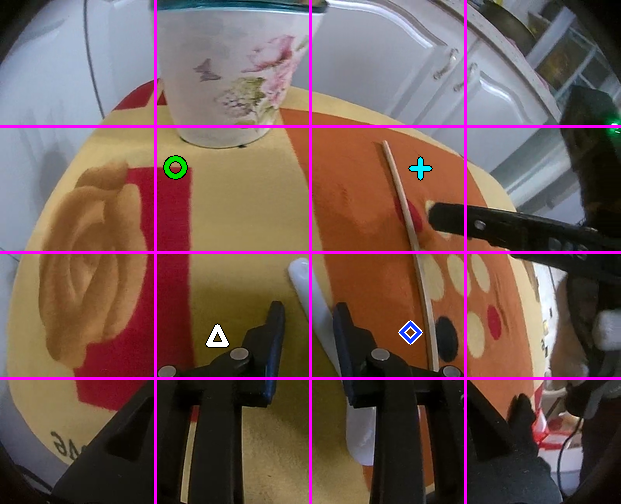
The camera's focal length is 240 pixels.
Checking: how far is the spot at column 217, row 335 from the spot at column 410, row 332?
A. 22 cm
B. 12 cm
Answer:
B.
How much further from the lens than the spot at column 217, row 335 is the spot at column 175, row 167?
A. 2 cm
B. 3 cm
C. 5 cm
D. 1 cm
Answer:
B.
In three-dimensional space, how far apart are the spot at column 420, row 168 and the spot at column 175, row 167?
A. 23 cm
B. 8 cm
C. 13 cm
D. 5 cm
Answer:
A.
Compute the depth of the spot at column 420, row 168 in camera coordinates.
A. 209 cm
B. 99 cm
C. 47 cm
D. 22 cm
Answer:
D.
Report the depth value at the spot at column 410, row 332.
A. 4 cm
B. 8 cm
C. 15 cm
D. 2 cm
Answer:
C.
